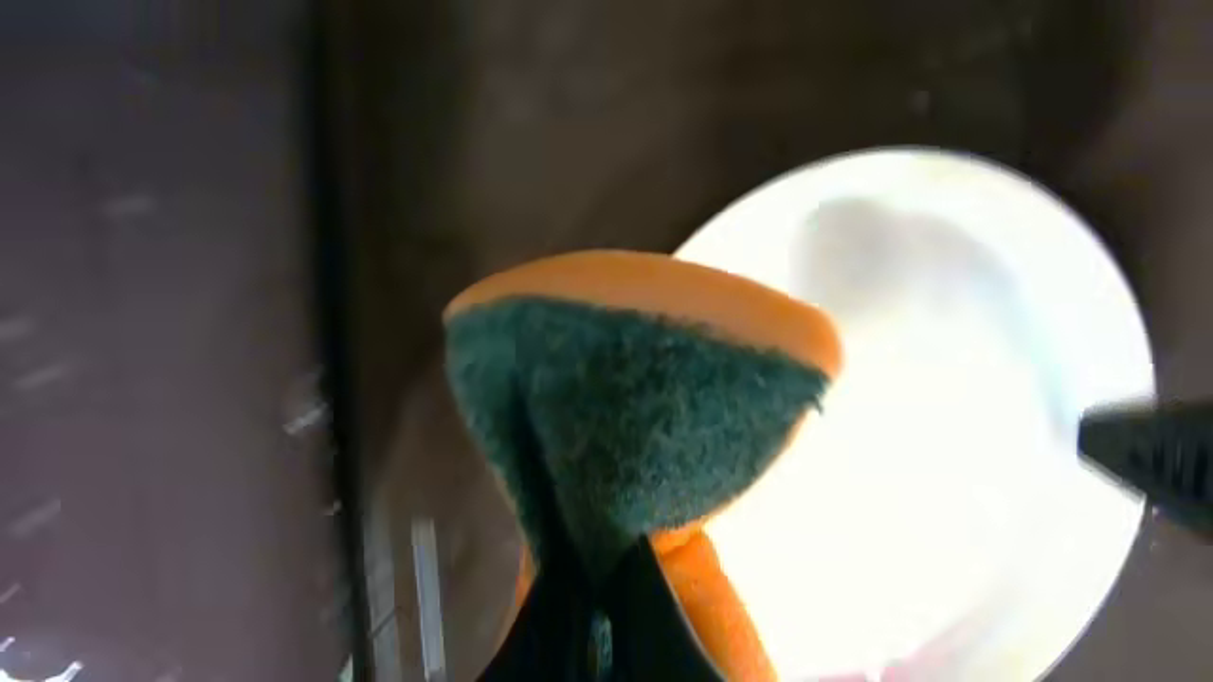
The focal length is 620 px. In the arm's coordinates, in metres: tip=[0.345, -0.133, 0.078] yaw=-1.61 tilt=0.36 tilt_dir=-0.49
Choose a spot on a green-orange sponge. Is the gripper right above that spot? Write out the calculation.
Green-orange sponge: at (635, 410)
Going straight down, the gripper lands at: (557, 421)
Offset right in the image ≈ 0.004 m
Offset up in the image ≈ 0.025 m
Image right, in the arm's axes = (cos(yaw), sin(yaw)) = (cos(-1.61), sin(-1.61)) = (-0.039, -0.999)
Image up, in the arm's axes = (-sin(yaw), cos(yaw)) = (0.999, -0.039)
Move = offset right × image right + offset up × image up = 0.004 × (-0.039, -0.999) + 0.025 × (0.999, -0.039) = (0.025, -0.005) m
Goal = tip + move = (0.345, -0.133) + (0.025, -0.005) = (0.370, -0.138) m
Length of the move = √(0.025² + (-0.005)²) = 0.025 m
Lined up (within 0.02 m)? 0.025 ≥ 0.02, so no
